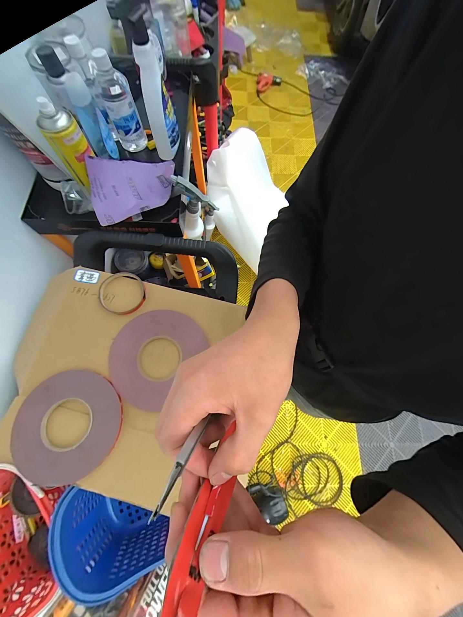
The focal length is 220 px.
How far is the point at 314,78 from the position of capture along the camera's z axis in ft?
5.811

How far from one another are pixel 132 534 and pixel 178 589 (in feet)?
1.474

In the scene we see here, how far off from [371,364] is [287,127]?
2218 mm

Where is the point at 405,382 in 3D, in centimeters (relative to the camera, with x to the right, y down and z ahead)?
(17.4, 7.4, 22.3)

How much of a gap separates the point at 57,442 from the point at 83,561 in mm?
184

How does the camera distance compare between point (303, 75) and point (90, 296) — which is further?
point (303, 75)

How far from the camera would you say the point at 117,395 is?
39.6 cm

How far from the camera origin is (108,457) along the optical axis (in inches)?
14.26

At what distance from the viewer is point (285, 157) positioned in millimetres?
1805

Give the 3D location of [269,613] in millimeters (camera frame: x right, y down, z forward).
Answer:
(19, 155, 113)

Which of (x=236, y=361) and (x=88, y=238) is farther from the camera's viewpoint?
(x=88, y=238)

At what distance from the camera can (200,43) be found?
74.8 centimetres

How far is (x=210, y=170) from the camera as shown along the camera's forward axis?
1.052 metres

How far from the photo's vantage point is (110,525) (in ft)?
1.377

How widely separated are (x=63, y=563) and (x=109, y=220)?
0.585 metres

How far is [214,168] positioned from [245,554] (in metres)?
1.227

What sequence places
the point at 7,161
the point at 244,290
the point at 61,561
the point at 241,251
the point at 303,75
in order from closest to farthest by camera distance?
the point at 61,561 → the point at 7,161 → the point at 241,251 → the point at 244,290 → the point at 303,75

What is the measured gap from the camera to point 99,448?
36.5cm

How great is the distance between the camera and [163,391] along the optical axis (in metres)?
0.396

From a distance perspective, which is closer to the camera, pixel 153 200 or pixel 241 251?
pixel 153 200

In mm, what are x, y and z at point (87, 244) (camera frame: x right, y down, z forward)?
(-326, -145, 503)

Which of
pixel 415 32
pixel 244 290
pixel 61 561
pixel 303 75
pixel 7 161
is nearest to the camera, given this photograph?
pixel 415 32

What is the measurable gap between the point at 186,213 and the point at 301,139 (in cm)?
184.3
